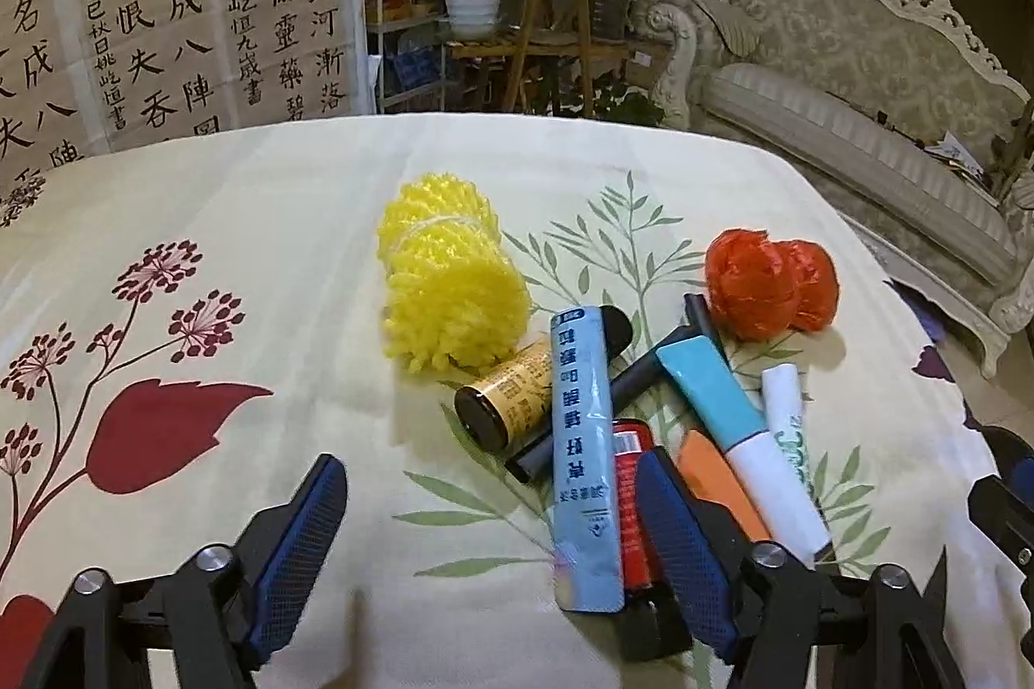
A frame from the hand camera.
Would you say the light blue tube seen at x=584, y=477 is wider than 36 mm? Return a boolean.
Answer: false
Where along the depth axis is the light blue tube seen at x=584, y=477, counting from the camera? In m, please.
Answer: about 0.123 m
